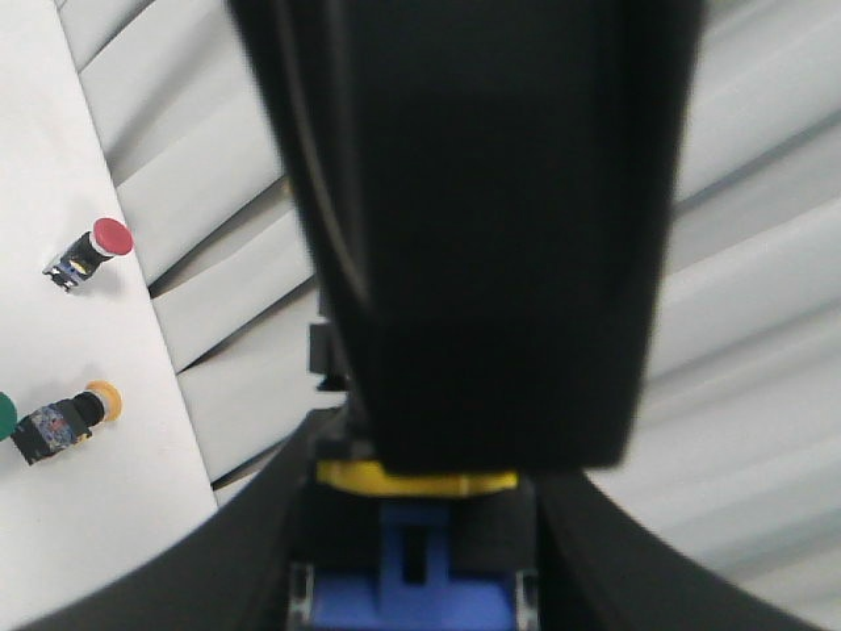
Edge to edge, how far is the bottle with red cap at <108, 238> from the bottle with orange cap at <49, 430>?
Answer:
10.2 cm
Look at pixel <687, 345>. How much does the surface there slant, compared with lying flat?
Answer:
89 deg
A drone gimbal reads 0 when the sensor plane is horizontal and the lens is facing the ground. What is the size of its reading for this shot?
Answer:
70 deg
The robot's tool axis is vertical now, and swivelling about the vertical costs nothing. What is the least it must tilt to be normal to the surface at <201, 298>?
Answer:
80 deg
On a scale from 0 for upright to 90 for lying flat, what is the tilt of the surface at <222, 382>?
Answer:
5 deg
